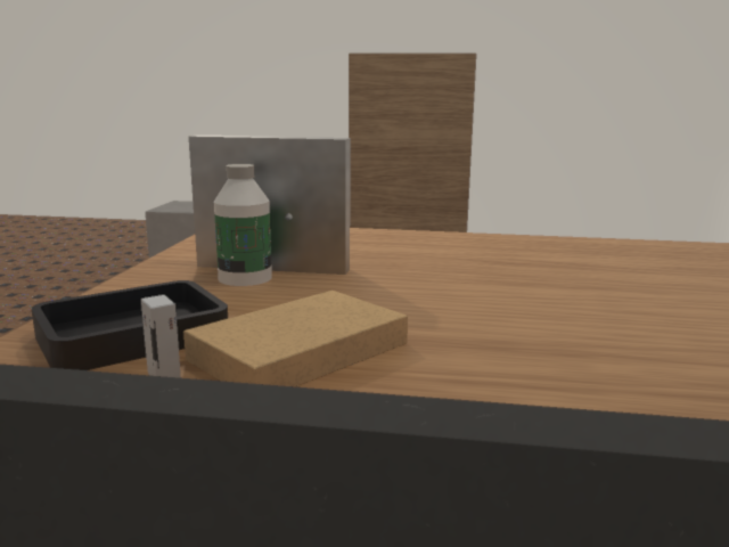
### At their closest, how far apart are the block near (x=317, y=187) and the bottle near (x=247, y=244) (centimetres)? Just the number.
0.5

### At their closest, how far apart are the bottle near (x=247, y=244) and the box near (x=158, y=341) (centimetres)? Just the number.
21.8

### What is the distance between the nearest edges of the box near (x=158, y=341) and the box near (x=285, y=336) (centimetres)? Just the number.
1.6

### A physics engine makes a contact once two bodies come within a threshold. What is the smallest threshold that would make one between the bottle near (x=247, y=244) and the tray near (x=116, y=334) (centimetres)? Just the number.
7.7

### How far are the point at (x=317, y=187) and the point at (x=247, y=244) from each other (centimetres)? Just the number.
10.5

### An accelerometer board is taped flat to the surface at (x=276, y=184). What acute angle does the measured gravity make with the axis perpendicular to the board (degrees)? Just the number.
90

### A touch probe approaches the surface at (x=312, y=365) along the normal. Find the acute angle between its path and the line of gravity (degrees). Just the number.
90

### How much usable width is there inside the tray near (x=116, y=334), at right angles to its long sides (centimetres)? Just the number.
9.5

